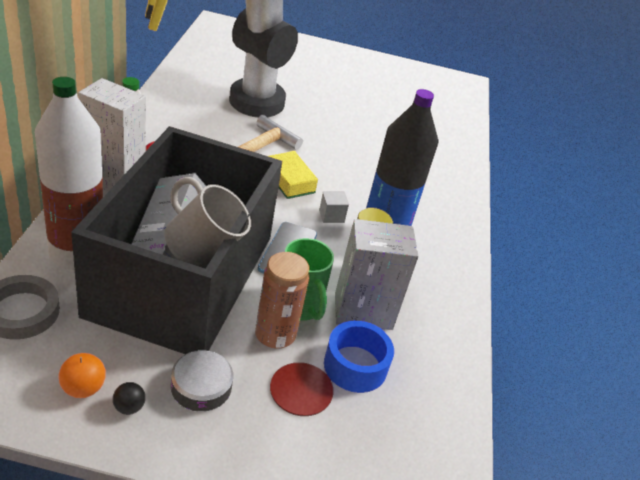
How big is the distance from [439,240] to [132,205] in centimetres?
57.3

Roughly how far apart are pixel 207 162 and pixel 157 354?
0.335 m

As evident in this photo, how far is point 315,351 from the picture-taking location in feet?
3.540

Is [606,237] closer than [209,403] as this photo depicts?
No

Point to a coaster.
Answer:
(301, 389)

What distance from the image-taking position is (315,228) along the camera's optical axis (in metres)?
1.299

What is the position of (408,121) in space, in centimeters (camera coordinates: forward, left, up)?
(111.3, -14.0, 18.7)

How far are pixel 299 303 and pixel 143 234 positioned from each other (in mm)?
267

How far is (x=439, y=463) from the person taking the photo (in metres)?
0.966

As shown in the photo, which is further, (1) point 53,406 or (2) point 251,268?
(2) point 251,268

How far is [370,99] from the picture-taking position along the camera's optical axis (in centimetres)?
169.7

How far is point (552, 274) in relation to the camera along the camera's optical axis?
251.6 cm

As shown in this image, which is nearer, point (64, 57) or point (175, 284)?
point (175, 284)

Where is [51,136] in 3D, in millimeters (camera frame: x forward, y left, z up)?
(969, 368, 142)

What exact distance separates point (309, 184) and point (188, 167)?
0.845 ft

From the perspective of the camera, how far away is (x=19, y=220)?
1.639 m

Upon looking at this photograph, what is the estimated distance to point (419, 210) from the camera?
4.574ft

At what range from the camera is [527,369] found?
2153 mm
